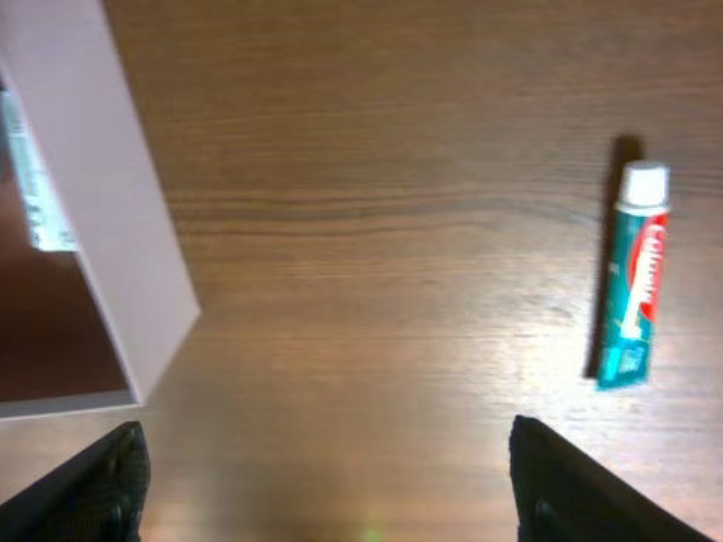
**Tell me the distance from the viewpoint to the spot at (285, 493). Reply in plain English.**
Approximately 38.1 cm.

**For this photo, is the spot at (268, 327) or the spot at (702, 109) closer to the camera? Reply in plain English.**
The spot at (702, 109) is in front.

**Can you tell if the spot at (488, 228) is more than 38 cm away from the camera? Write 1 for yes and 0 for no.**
0

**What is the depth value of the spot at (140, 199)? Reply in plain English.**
Roughly 24.7 cm.

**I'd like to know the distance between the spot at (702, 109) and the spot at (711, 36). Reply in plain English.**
About 3.3 cm.

